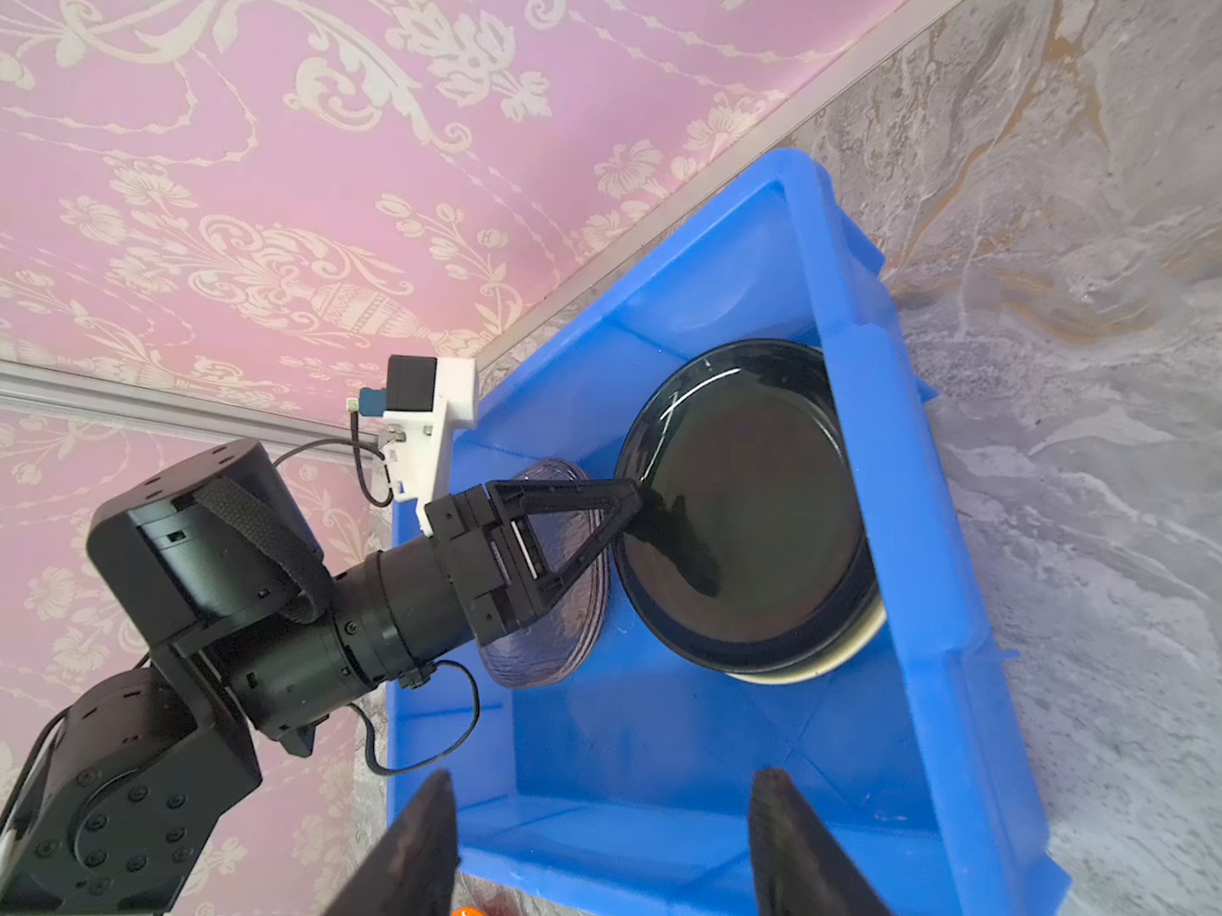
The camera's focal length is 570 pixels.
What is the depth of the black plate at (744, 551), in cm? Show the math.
Physical size: about 14.5 cm
Edges: (696, 359), (769, 672)
Size in the image = sqrt((769 - 696)^2 + (672 - 359)^2) = 321 px
Depth = focal length * physical size / size in the image = 570 * 14.5 / 321 = 25.7 cm
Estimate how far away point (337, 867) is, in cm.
71.9
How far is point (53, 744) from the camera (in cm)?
24.2
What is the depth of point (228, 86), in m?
0.325
